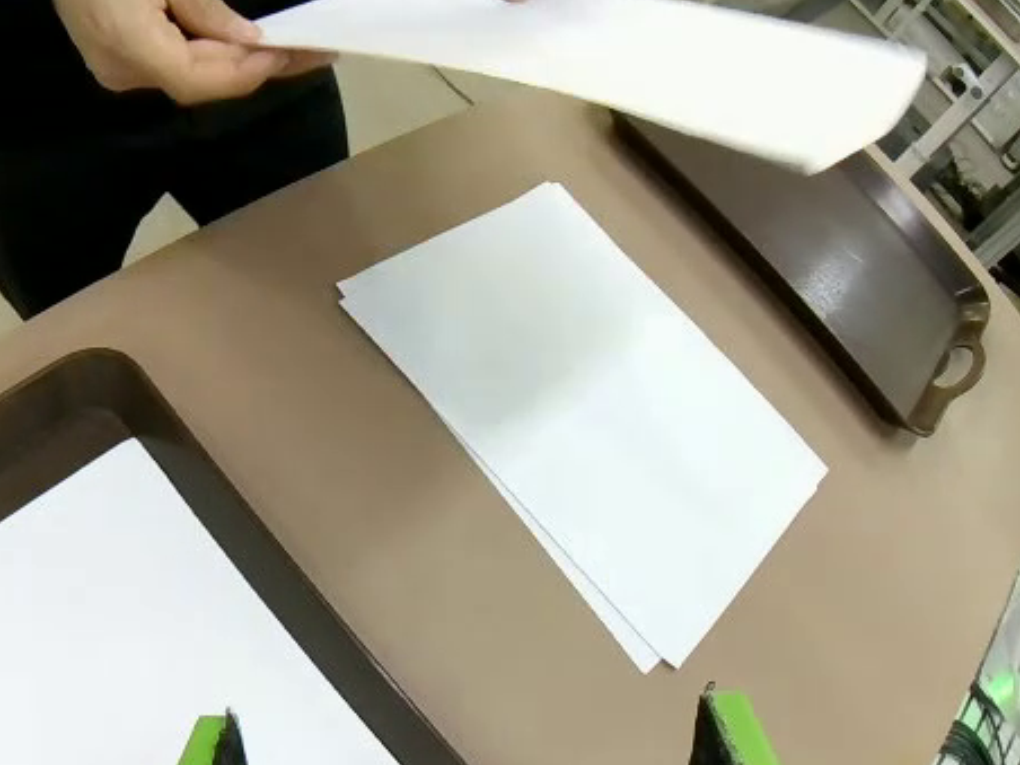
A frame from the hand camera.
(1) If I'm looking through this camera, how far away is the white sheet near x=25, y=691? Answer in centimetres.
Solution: 34.3 cm
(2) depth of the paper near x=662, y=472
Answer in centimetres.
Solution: 50.2 cm
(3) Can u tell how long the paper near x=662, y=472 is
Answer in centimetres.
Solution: 30.0 cm
